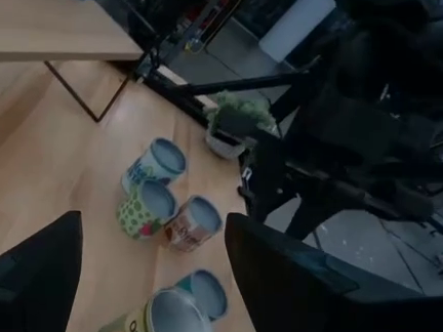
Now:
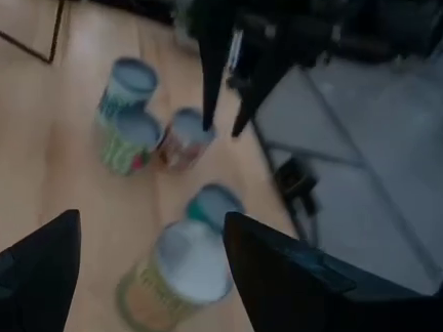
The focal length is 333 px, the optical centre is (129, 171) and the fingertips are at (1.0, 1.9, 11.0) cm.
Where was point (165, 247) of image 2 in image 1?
[160, 303]
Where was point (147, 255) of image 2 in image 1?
[139, 308]
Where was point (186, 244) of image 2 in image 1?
[176, 308]
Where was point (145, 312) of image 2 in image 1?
out of view
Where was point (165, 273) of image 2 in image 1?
[152, 328]
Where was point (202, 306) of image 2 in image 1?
out of view
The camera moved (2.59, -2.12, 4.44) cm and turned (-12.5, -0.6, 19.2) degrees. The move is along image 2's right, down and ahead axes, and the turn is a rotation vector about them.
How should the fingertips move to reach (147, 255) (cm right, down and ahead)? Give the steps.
In image 1: (139, 308)
Lens distortion: small
With the camera's turn undone = (139, 308) rotated by (12.5, 0.6, -19.2) degrees = (172, 220)
Disparity in y = 220 - 255 = -35 px
Pixels from centre = 220 - 171 = 49 px
Depth = (focal length · move down - pixels from centre · move ahead) / disparity = (333 · (-2.12) - 49 · 4.44) / (-35) = (-705.96 - 217.56) / (-35) = -923.52 / (-35) = 26.4 cm
Right of the camera = (x - centre x) · depth / focal length = (147 - 129) · 26.4 / 333 = 1.4 cm
Down from the camera = (y - centre y) · depth / focal length = (255 - 171) · 26.4 / 333 = 6.7 cm
Offset = (right, down, depth) - fingertips = (1.4, 6.7, 26.4) - (1.0, 1.9, 11.0) = (0.4, 4.8, 15.4) cm
Would closing now pinch that exact spot? no
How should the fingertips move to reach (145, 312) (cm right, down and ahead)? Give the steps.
In image 1: out of view, so can't triangulate
Depth by eye ≈ 27.6 cm
Right of the camera = (x - centre x) · depth / focal length = (145 - 129) · 27.6 / 333 = 1.3 cm
Down from the camera = (y - centre y) · depth / focal length = (312 - 171) · 27.6 / 333 = 11.7 cm
Offset = (right, down, depth) - fingertips = (1.3, 11.7, 27.6) - (1.0, 1.9, 11.0) = (0.3, 9.8, 16.6) cm
Would closing now pinch that exact spot? no
